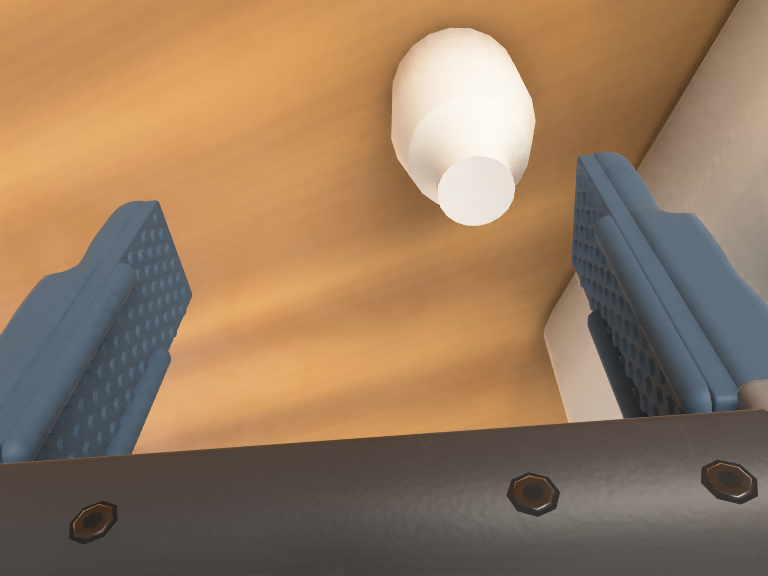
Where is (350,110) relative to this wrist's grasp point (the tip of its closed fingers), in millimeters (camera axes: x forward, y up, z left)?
(36, 38, 7)

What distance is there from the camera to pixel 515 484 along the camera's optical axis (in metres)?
0.061

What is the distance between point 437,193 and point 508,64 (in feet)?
0.155

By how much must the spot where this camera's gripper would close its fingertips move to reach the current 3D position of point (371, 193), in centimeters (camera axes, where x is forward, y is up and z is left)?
(5.2, 1.6, 0.1)

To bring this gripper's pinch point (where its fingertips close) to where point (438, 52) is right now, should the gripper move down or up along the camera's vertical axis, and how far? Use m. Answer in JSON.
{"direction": "up", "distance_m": 0.044}

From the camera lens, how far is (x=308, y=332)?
238 mm

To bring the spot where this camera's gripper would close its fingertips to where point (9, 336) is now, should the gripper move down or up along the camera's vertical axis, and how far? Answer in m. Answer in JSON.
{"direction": "down", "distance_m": 0.022}

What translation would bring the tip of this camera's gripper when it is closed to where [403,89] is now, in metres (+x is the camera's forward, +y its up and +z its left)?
(0.003, 0.034, -0.008)

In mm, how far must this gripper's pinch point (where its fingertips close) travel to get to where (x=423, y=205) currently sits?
57

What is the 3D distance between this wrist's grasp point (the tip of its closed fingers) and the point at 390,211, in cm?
5.7

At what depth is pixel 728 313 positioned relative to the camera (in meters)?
0.091

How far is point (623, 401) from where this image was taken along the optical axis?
4.43 inches

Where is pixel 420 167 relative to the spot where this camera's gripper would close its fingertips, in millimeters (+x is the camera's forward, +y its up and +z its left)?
(-8, 13, -11)

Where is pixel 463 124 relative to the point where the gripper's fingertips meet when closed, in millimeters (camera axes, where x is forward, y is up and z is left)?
(-16, 21, -20)

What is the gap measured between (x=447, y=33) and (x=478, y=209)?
0.199 feet

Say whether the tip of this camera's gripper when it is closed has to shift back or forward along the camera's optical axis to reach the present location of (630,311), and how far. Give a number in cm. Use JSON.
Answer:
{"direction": "back", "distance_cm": 4.2}

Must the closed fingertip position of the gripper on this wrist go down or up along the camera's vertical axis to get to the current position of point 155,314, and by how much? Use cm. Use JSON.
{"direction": "down", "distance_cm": 2.0}

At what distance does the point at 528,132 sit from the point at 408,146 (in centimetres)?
2.7

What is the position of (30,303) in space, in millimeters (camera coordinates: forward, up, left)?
(117, -3, 64)

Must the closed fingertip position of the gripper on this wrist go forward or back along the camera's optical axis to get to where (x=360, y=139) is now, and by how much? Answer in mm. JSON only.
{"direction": "forward", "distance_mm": 41}
